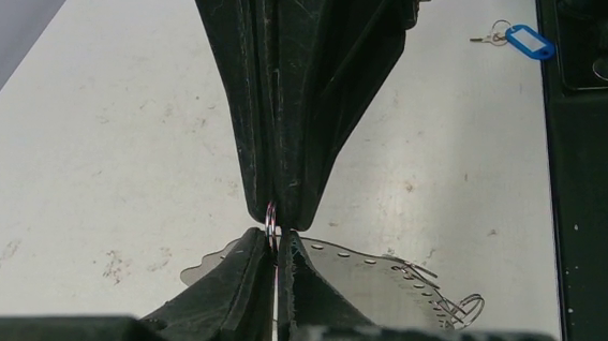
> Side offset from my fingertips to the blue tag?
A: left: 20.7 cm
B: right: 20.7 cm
B: right: 20.7 cm
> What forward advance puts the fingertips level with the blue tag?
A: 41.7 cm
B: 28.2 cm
B: 28.2 cm
